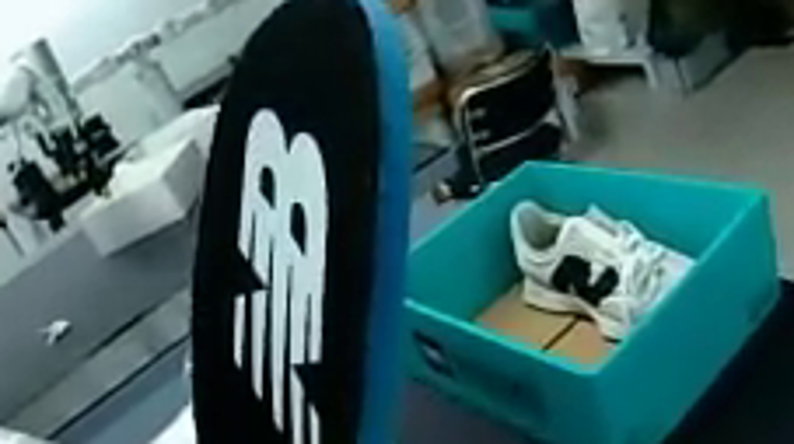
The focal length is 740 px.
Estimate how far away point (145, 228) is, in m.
2.077
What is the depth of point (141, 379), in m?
1.328
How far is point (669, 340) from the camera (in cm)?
60.9
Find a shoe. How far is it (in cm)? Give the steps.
Location: (592, 263)
Opposite edges: (567, 310), (609, 217)
Apparent span = sqrt((609 - 567)^2 + (310 - 217)^2) = 102 px
Actual span: about 11.9 cm
Depth = focal length * actual span / apparent span = 740 * 11.9 / 102 = 86.3 cm
